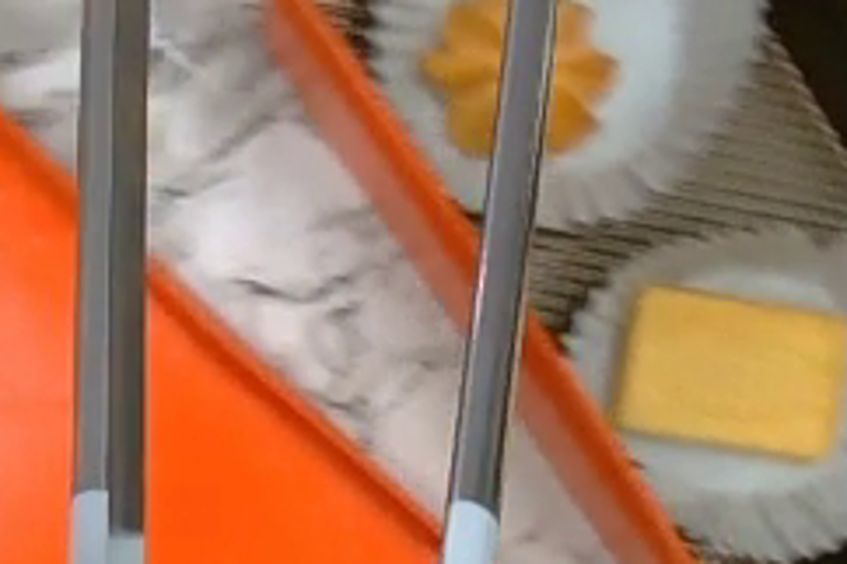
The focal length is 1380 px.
To slip past the yellow square without contact, should the gripper travel along the left or right part of the frame?
Left.

Should someone behind the camera, looking the same way, grab the yellow square with their right or left hand to avoid reaching across their body?
Right.

